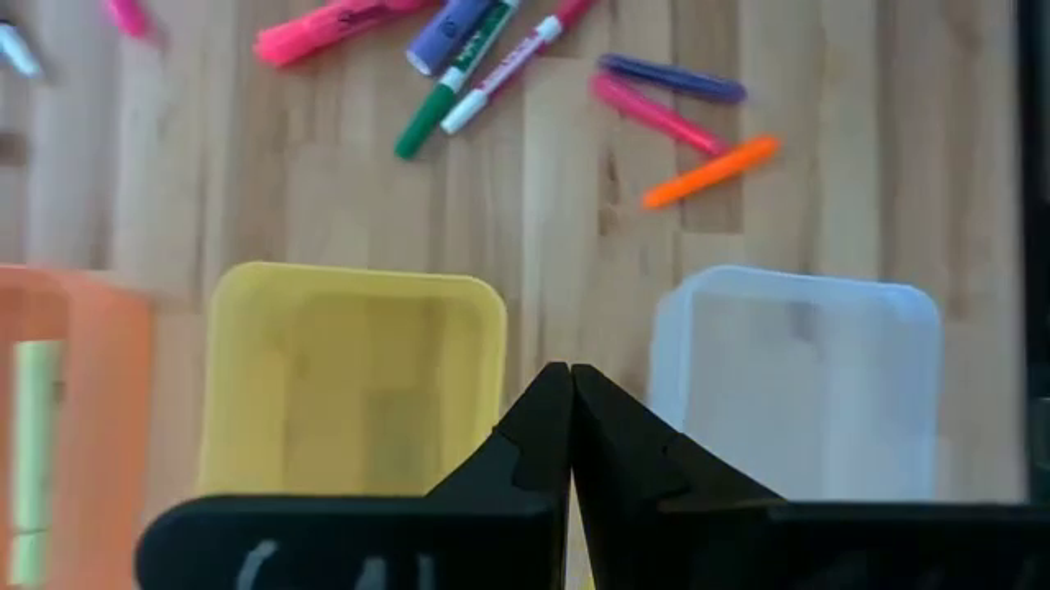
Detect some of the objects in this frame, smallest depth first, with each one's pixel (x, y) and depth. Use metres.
- orange plastic bin: [99, 461], 0.244 m
- light green object: [36, 364], 0.262 m
- yellow plastic bin: [322, 381], 0.291 m
- purple marker: [451, 25], 0.294 m
- green marker: [442, 99], 0.295 m
- pink marker: [484, 89], 0.298 m
- pink marker: [612, 90], 0.305 m
- purple marker: [704, 86], 0.309 m
- orange marker: [755, 151], 0.312 m
- clear plastic bin: [811, 387], 0.314 m

